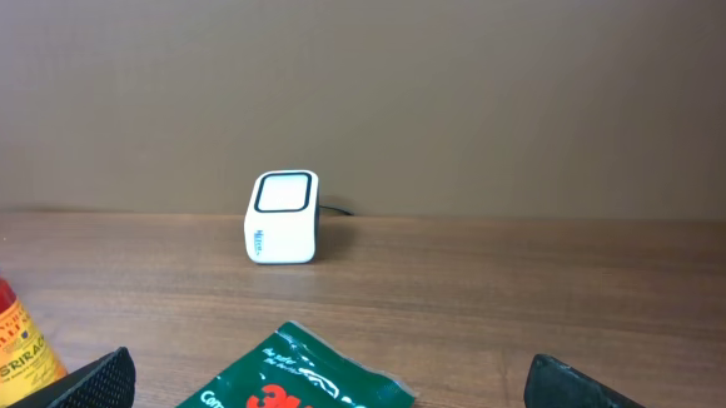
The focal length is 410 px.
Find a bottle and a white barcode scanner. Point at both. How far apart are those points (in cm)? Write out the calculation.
Bottle: at (1, 363), depth ~ 25.3 cm
White barcode scanner: at (282, 213), depth ~ 51.6 cm
Gap across the image ~ 17.7 cm
Depth gap = 51.6 - 25.3 = 26.3 cm
Total distance = sqrt(gap across the image**2 + depth gap**2) = sqrt(17.7**2 + 26.3**2) = 31.7 cm
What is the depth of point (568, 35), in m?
0.488
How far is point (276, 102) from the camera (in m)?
0.594
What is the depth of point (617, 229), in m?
0.543
